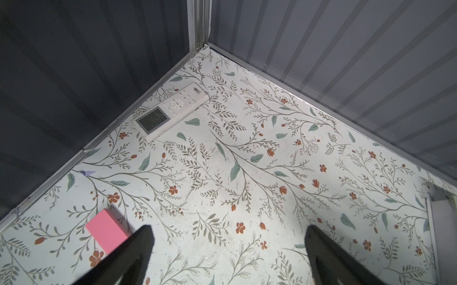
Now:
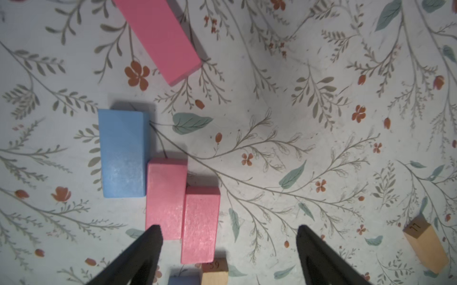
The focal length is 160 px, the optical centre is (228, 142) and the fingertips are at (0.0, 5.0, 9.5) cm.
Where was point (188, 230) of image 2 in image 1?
out of view
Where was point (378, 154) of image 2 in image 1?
[267, 250]
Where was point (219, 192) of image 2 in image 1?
out of view
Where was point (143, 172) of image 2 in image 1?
out of view
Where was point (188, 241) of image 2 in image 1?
out of view
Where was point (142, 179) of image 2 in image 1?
out of view
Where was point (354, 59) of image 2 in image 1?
[224, 199]
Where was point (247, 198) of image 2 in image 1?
out of view
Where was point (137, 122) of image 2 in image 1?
out of view
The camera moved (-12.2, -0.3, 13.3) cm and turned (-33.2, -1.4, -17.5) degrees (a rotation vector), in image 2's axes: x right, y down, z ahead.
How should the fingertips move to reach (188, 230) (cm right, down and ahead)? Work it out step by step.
Match in image 1: out of view, so can't triangulate
Depth by eye ≈ 13.4 cm
Right of the camera ≈ -3.3 cm
Down from the camera ≈ 7.0 cm
From the fingertips = (right, down, depth) - fingertips = (-3.3, 7.0, 13.4) - (0.0, 5.0, 9.5) = (-3.3, 2.0, 3.9) cm
Between the fingers? no
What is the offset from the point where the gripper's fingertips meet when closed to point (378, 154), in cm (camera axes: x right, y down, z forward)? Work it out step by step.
Match in image 1: (267, 250)
Lens distortion: small
With the camera's turn undone = (267, 250) rotated by (33.2, 1.4, 17.5) degrees = (248, 151)
Parallax in x = 248 - 378 = -130 px
Pixels from centre = 248 - 228 = 20 px
Depth = (focal length * move right - pixels from centre * move ahead) / parallax = (160 * (-12.2) - 20 * 13.3) / (-130) = (-1952 - 266) / (-130) = -2218 / (-130) = 17.1 cm
Right of the camera = (x - centre x) * depth / focal length = (378 - 228) * 17.1 / 160 = 16.0 cm
Down from the camera = (y - centre y) * depth / focal length = (154 - 142) * 17.1 / 160 = 1.3 cm
From the fingertips = (right, down, depth) - fingertips = (16.0, 1.3, 17.1) - (0.0, 5.0, 9.5) = (16.0, -3.7, 7.6) cm
Between the fingers? no
